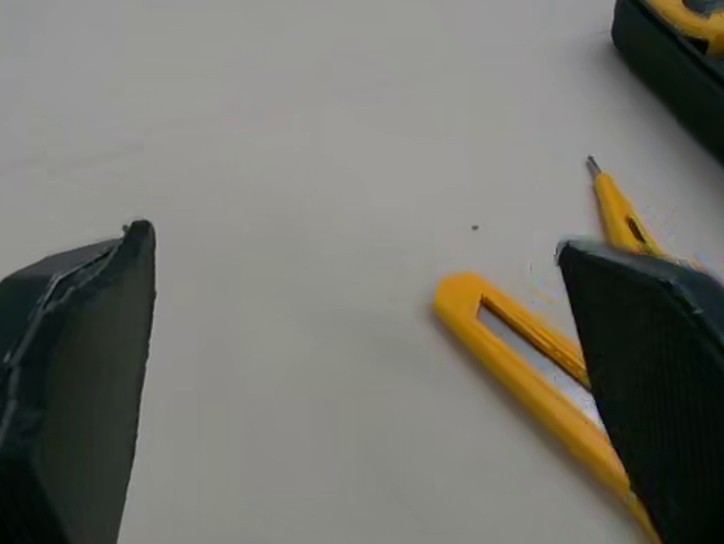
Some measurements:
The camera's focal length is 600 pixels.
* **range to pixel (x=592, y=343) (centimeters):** 9.2
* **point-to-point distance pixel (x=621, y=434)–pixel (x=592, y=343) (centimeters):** 1.4
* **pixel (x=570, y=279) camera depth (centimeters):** 9.8
